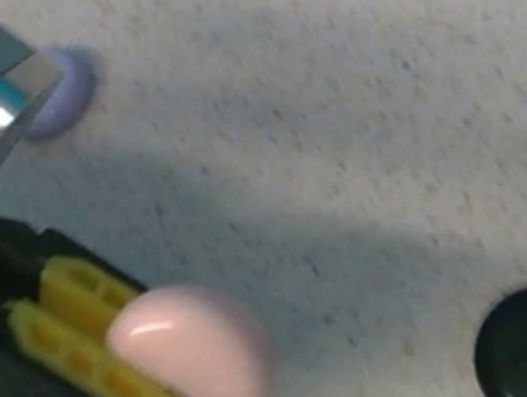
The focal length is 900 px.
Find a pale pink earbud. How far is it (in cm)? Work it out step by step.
Location: (193, 340)
Edge pixels: (172, 388), (247, 308)
Apparent size = √((247 - 172)² + (388 - 308)²) = 110 px
True size ≈ 2.9 cm
Depth = focal length · true size / apparent size = 900 · 2.9 / 110 = 23.7 cm
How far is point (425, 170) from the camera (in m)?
0.349
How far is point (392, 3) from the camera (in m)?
0.400
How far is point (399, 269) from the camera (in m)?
0.333
